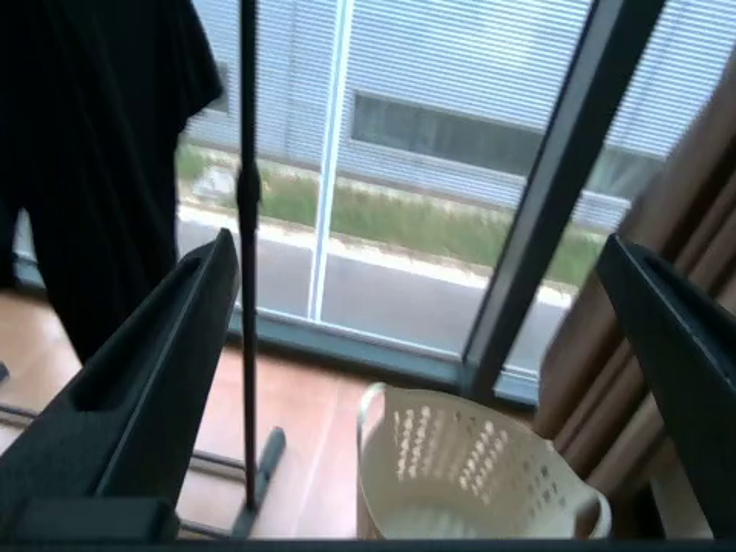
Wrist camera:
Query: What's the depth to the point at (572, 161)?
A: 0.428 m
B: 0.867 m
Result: B
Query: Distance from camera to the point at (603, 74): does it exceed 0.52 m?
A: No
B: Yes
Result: B
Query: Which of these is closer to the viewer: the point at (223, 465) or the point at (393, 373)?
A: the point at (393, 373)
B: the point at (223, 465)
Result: B
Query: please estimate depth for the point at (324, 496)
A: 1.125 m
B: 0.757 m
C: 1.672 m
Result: A
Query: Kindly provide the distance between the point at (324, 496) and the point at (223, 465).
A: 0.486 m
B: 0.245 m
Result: B
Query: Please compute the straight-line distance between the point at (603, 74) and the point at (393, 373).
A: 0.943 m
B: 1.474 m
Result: A
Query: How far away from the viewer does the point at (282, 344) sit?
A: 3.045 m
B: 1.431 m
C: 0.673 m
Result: B
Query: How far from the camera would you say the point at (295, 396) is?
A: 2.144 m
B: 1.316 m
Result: B
